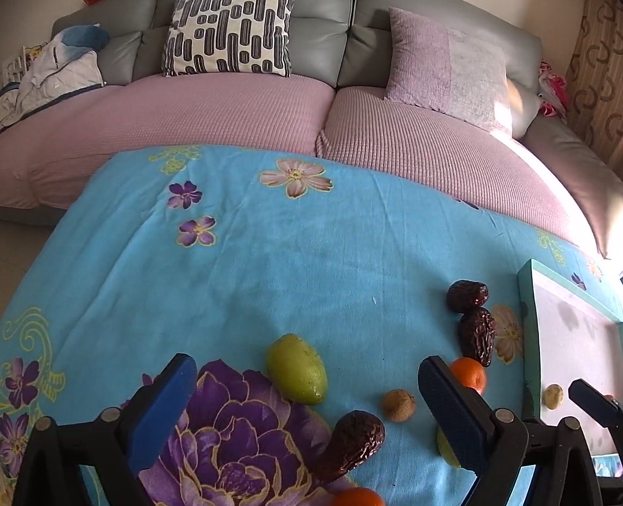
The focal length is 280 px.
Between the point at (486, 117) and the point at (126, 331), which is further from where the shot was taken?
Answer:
the point at (486, 117)
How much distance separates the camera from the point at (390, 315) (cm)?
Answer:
23 cm
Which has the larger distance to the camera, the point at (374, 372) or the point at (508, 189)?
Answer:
the point at (508, 189)
